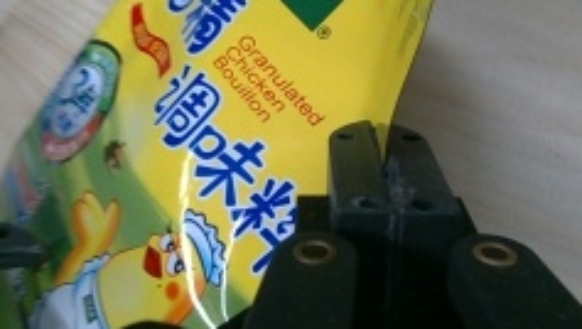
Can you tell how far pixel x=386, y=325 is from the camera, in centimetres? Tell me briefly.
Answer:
About 8.0 centimeters.
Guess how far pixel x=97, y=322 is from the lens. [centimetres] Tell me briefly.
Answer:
13.0 centimeters.
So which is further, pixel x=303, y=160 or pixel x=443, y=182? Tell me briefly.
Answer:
Pixel x=303, y=160 is more distant.
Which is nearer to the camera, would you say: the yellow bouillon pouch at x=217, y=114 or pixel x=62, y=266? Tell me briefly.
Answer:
The yellow bouillon pouch at x=217, y=114 is the nearer one.
